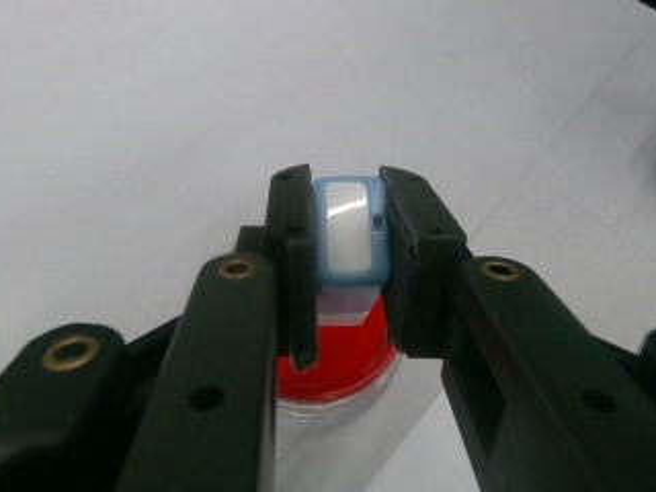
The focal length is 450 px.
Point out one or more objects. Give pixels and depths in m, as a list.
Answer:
- red dish (337, 361): 0.163 m

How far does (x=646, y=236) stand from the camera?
241mm

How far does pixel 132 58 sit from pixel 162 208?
101mm

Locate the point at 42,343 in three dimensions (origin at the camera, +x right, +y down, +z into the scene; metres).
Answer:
(-0.040, 0.014, 0.061)

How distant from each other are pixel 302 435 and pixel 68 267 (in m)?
0.114

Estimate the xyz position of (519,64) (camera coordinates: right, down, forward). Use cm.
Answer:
(12.7, -12.1, 29.9)

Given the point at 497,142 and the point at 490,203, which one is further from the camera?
the point at 497,142

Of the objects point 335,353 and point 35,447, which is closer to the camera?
point 35,447

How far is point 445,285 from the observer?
0.087 metres

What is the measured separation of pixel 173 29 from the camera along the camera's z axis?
0.256 metres

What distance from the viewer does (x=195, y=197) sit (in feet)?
0.667

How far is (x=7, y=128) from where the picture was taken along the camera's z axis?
0.203 m

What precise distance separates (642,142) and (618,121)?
1.9cm

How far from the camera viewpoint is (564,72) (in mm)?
303

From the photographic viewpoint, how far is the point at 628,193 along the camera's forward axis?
0.256 meters

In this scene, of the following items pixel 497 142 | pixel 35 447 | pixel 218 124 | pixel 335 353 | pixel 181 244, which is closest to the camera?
pixel 35 447

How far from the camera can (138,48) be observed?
243 mm

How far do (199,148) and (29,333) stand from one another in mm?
109
